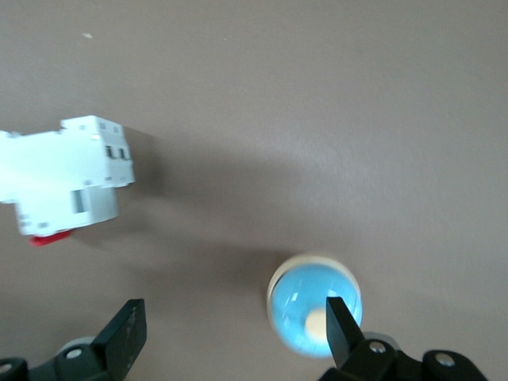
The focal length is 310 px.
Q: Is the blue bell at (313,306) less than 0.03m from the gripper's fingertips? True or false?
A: False
